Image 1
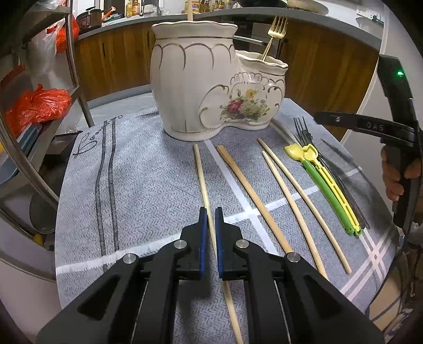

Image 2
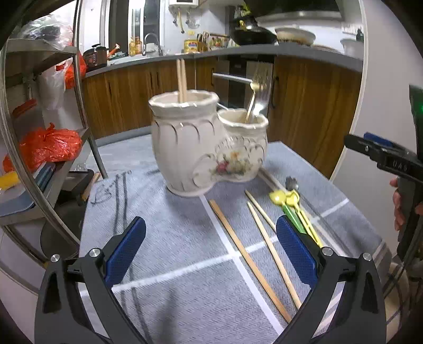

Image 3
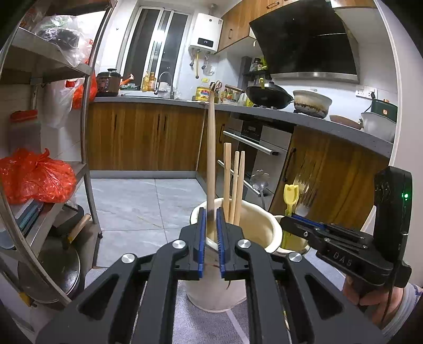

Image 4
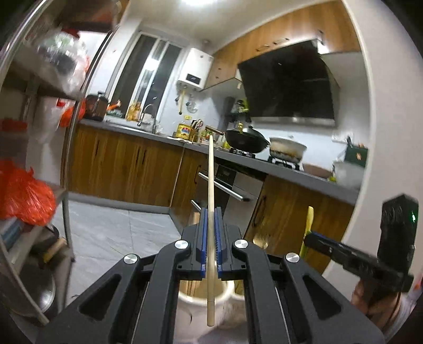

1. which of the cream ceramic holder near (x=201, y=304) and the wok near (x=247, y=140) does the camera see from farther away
I think the wok.
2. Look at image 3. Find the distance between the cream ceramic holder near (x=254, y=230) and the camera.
Approximately 16.5 cm.
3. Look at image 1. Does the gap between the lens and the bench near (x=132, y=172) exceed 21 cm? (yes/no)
no
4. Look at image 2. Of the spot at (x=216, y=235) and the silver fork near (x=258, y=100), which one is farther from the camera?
The silver fork near (x=258, y=100), by depth.
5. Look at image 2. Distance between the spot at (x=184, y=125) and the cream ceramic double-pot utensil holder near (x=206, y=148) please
Estimated: 3.8 cm.
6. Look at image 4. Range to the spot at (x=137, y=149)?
About 138.6 cm.
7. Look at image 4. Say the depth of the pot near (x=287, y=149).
The depth is 85.2 cm.
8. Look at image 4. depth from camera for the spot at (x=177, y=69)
193.8 cm.
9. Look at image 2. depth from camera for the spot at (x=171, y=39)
146.5 cm.
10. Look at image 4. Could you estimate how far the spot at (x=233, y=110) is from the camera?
181.7 cm, roughly.
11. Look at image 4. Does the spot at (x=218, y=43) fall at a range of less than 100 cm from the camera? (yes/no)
no
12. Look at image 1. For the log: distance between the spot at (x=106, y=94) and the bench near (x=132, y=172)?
About 158.5 cm apart.
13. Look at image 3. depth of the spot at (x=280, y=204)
That's 67.0 cm.
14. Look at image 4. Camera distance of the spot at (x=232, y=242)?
I'd say 8.5 cm.
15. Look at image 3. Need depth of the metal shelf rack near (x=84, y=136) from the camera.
Estimated at 55.1 cm.
